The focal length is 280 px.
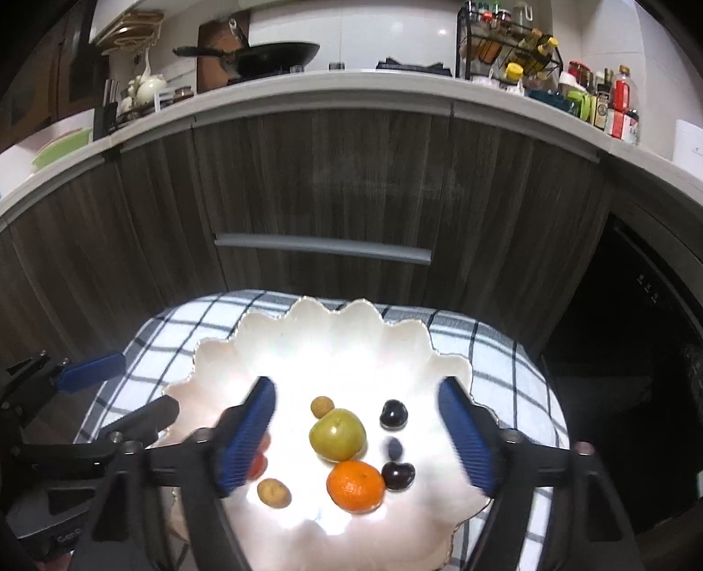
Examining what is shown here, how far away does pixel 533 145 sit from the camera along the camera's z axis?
0.41 m

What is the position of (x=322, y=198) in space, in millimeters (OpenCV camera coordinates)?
(-63, -192, 584)

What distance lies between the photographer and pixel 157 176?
1.961ft

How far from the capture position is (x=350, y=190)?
1.846 feet

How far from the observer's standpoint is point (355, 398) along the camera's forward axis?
0.27 meters

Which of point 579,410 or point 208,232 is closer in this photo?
point 579,410

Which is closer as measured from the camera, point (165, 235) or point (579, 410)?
point (579, 410)

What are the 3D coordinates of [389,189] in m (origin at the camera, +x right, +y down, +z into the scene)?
(0.077, -0.200, 0.544)

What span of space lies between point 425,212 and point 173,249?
29.52 inches

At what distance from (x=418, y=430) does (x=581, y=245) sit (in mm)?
608

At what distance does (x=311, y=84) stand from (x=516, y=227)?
51.8 cm

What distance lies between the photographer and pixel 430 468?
0.627ft

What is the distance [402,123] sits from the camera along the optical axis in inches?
17.94

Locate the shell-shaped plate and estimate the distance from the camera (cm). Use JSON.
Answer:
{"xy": [307, 335], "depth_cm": 29.2}

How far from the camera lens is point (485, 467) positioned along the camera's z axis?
59mm

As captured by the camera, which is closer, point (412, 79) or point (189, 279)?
point (412, 79)

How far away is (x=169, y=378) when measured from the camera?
0.27 metres

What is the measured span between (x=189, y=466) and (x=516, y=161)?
0.62 metres

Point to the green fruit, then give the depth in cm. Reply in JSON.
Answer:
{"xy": [338, 434], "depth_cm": 19.3}
